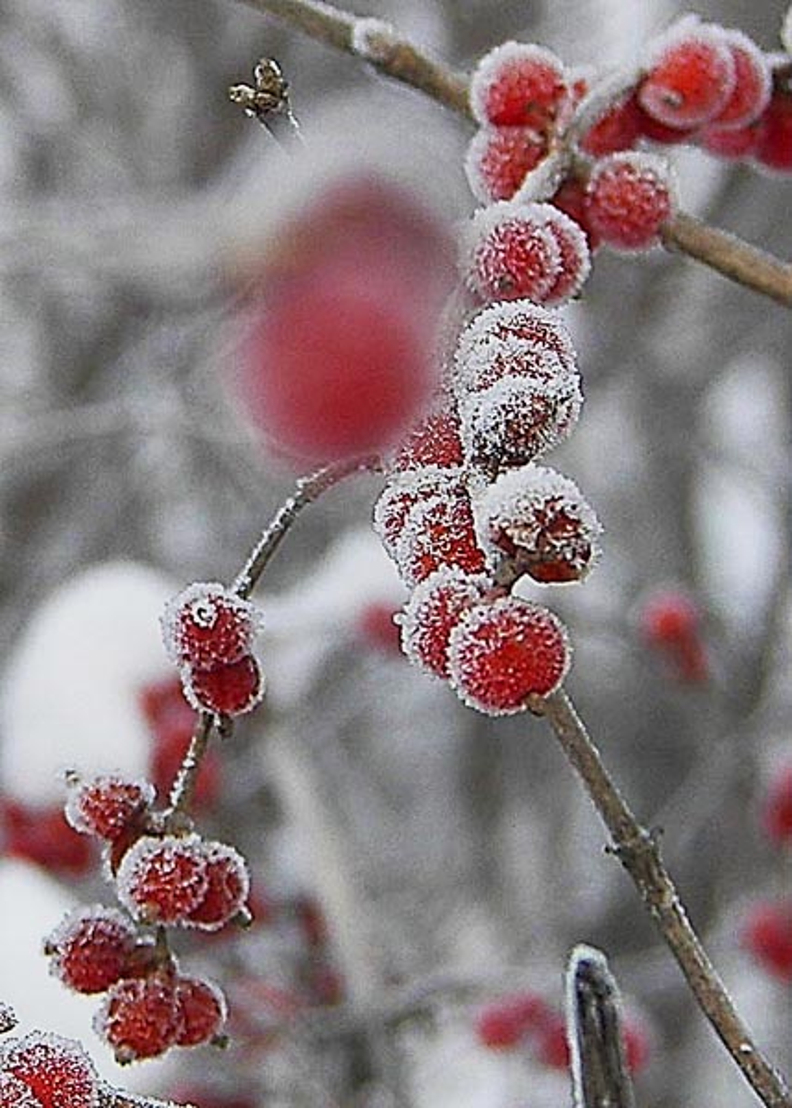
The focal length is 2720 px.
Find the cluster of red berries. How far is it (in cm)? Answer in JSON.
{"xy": [490, 512], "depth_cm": 15.2}
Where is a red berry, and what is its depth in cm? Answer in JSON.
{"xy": [508, 656], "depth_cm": 15.5}
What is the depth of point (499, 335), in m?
0.15
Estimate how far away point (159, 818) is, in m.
0.18
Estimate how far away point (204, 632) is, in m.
0.17
